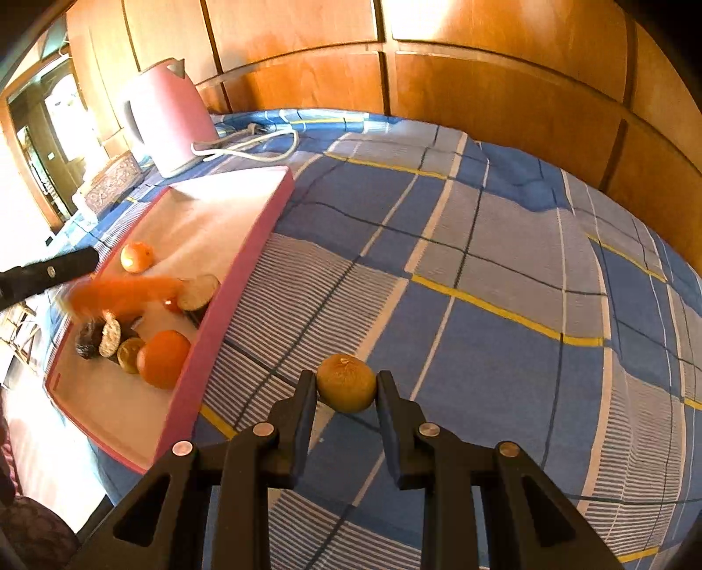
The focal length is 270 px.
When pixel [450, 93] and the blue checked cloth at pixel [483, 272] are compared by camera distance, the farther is pixel [450, 93].
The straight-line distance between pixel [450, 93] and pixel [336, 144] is twenty centimetres.
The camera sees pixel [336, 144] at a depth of thirty-three centimetres.
